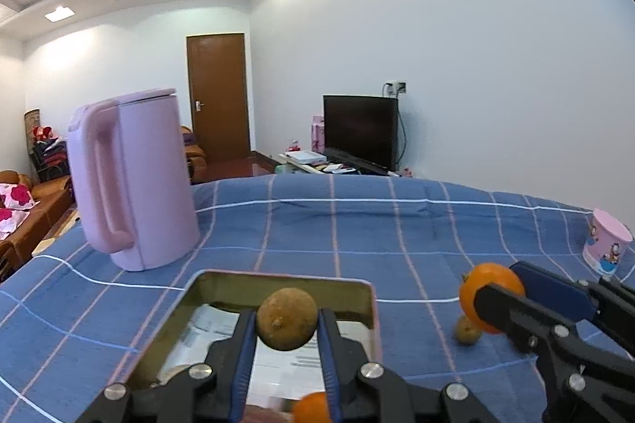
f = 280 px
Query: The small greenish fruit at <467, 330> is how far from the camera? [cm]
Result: 19.8 centimetres
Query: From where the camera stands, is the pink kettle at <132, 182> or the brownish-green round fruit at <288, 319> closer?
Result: the brownish-green round fruit
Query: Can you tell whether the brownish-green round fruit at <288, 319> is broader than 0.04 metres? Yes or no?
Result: no
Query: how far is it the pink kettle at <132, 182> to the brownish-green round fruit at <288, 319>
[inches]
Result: 10.2 inches
